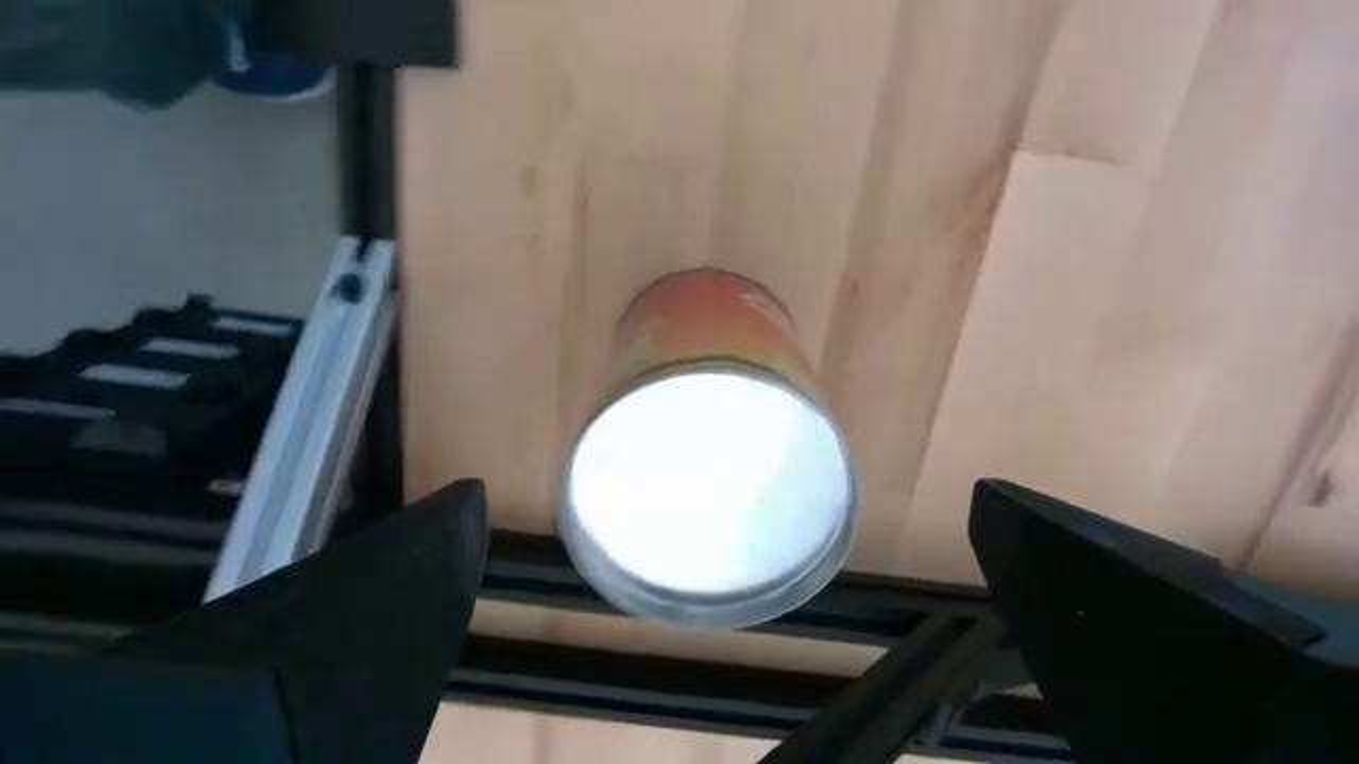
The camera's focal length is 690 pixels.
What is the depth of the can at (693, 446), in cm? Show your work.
Physical size ≈ 5.7 cm
Opposite edges: (580, 434), (850, 464)
Size in pixels = √((850 − 580)² + (464 − 434)²) = 272 px
Distance from the camera = focal length × physical size / size in pixels = 690 × 5.7 / 272 = 14.5 cm
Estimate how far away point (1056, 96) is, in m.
0.207
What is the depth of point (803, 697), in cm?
27.2
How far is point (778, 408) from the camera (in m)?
0.141
